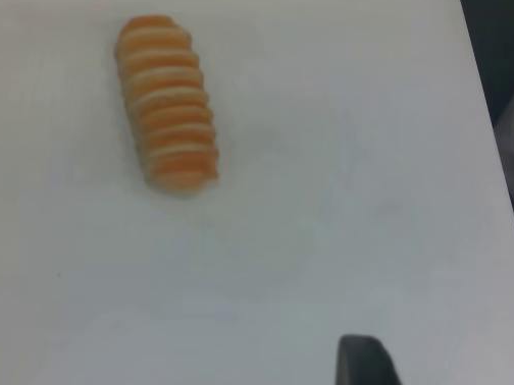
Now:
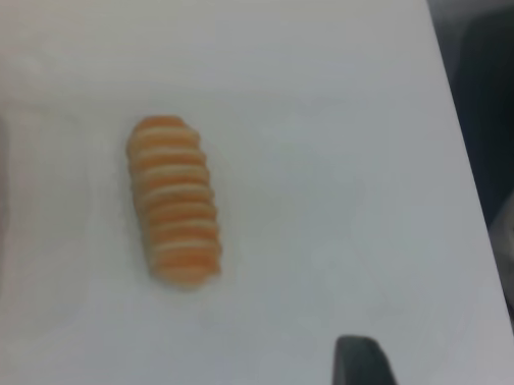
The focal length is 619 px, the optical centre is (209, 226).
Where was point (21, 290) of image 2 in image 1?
[17, 203]
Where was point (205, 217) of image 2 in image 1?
[200, 121]
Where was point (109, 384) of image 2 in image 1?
[111, 291]
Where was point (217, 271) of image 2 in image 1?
[215, 176]
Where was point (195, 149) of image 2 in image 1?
[186, 50]
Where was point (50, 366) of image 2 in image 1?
[51, 275]
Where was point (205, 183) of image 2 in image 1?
[199, 86]
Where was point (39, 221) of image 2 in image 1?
[30, 132]
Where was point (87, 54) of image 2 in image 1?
out of view
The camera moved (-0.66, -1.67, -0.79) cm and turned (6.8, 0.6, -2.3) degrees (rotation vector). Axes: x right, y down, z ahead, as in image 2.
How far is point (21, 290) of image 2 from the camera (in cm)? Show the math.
In image 1: (17, 203)
Lens distortion: small
Corrected for the turn = (17, 203) rotated by (-6.8, -0.6, 2.3) degrees = (9, 269)
Disparity in y = 269 - 290 = -21 px
Pixels from centre = 269 - 226 = 43 px
Depth = (focal length · move down - pixels from centre · move ahead) / disparity = (619 · (-1.67) - 43 · (-0.79)) / (-21) = (-1033.73 - (-33.97)) / (-21) = -999.76 / (-21) = 47.6 cm
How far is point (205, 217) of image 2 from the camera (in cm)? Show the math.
In image 1: (200, 121)
Lens distortion: small
Corrected for the turn = (200, 121) rotated by (-6.8, -0.6, 2.3) degrees = (196, 195)
Disparity in y = 195 - 217 = -22 px
Pixels from centre = 195 - 226 = -31 px
Depth = (focal length · move down - pixels from centre · move ahead) / disparity = (619 · (-1.67) - (-31) · (-0.79)) / (-22) = (-1033.73 - 24.49) / (-22) = -1058.22 / (-22) = 48.1 cm
